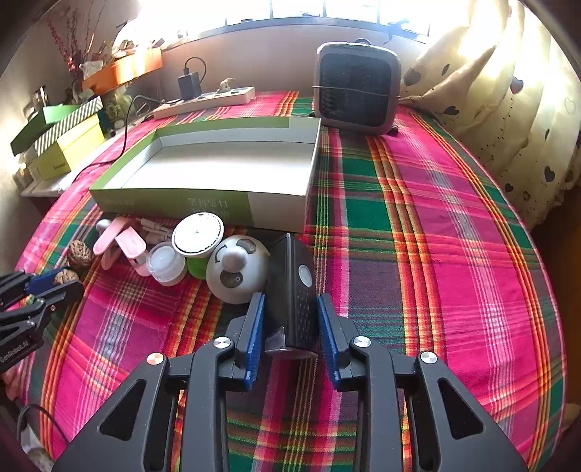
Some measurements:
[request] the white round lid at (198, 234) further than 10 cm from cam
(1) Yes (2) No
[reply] (1) Yes
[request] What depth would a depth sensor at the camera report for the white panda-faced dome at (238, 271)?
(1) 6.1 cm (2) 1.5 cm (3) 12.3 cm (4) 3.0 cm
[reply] (3) 12.3 cm
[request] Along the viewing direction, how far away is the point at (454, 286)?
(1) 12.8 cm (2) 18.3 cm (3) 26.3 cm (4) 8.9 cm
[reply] (1) 12.8 cm
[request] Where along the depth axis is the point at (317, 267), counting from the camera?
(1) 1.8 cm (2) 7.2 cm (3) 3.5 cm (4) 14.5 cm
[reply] (4) 14.5 cm
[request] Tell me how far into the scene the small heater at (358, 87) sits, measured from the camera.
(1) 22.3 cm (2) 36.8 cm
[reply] (1) 22.3 cm
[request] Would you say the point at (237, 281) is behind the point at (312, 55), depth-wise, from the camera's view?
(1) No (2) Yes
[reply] (1) No
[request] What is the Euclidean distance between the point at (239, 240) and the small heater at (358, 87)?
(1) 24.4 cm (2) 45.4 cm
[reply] (1) 24.4 cm
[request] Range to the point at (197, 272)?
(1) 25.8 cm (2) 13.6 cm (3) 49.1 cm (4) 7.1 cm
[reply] (2) 13.6 cm
